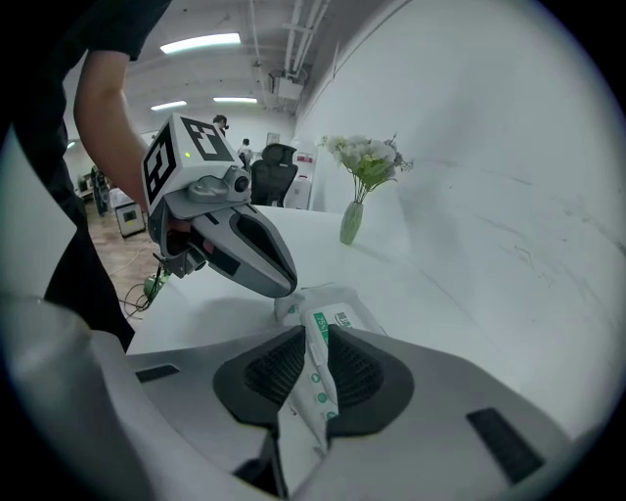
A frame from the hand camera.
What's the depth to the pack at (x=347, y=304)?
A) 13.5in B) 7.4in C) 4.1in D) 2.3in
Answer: B)
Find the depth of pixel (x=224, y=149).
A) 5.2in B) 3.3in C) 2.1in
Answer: A)
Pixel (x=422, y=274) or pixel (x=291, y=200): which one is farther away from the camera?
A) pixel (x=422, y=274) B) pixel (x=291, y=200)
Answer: B)
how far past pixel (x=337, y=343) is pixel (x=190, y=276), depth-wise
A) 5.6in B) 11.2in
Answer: A)
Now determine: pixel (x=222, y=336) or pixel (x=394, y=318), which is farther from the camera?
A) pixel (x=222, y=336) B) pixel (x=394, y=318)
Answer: B)
